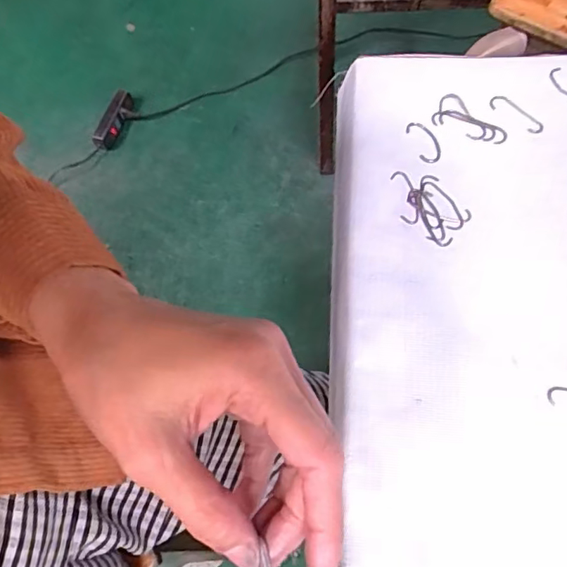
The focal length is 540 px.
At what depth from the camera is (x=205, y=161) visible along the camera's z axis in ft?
4.64

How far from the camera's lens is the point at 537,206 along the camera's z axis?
0.35m

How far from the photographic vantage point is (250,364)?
7.19 inches

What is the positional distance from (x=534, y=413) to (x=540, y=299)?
0.07m

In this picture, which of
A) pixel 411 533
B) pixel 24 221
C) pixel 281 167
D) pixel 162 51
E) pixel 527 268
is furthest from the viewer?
pixel 162 51

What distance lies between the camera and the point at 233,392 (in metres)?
0.18

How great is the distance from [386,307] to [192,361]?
166mm

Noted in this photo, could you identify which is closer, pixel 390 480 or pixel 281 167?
pixel 390 480

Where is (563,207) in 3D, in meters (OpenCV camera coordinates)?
(0.181, -0.049, 0.346)

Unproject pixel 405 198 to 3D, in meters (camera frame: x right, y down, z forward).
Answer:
(0.081, -0.056, 0.356)

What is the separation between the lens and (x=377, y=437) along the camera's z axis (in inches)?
11.46

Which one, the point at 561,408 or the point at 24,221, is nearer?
the point at 24,221

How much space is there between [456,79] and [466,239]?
0.13 meters

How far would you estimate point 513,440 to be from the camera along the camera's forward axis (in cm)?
29.0

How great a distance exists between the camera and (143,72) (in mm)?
1692

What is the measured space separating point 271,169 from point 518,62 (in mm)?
994

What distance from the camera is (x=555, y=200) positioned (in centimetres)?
34.9

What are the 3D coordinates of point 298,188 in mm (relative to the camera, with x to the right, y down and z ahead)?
(38, -240, 1345)

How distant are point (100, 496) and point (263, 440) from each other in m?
0.20

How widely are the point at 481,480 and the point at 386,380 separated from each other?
0.230ft

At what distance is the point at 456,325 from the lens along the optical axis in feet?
1.03

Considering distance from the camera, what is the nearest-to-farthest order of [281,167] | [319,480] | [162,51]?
1. [319,480]
2. [281,167]
3. [162,51]
